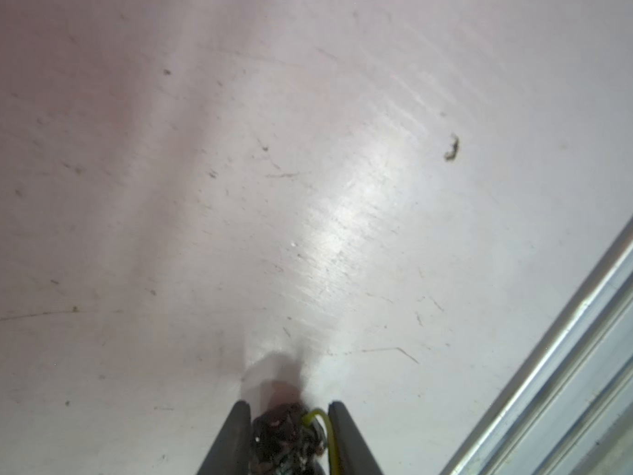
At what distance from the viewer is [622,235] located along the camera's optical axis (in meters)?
0.124

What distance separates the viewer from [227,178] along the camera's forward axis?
0.086m

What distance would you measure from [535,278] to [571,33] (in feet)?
0.239

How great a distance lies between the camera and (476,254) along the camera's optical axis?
4.41 inches

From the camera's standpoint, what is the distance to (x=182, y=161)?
0.271 ft

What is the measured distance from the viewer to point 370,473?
0.219 ft

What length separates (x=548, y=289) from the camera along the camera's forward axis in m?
0.124

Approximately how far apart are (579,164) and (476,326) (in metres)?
0.061

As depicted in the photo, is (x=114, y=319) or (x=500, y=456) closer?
(x=114, y=319)

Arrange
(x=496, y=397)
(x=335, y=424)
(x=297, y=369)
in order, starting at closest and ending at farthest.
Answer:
(x=335, y=424), (x=297, y=369), (x=496, y=397)

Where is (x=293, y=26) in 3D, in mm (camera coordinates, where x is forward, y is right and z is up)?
(81, -6, 50)

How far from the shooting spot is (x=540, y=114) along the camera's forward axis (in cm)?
10.3

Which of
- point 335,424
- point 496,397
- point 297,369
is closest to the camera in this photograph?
point 335,424

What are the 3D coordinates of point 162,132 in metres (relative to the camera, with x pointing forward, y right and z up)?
(0.080, -0.041, 0.026)

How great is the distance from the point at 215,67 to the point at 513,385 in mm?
156

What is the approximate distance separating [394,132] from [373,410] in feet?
0.313

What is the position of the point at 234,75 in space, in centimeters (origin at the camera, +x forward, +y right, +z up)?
(8.0, -2.2, 3.9)

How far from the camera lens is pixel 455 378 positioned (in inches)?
4.97

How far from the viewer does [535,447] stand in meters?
0.148

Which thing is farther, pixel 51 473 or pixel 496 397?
pixel 496 397

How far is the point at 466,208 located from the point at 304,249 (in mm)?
54

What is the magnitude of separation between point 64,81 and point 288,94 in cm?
5.6

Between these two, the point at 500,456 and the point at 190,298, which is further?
the point at 500,456
